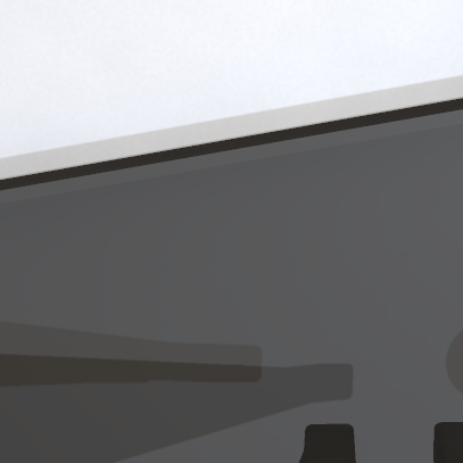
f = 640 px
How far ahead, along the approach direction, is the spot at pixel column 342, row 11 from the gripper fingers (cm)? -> Approximately 2.5 centimeters
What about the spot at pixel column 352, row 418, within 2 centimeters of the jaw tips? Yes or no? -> No
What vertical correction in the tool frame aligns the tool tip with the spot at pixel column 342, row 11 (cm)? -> 7.3 centimeters up
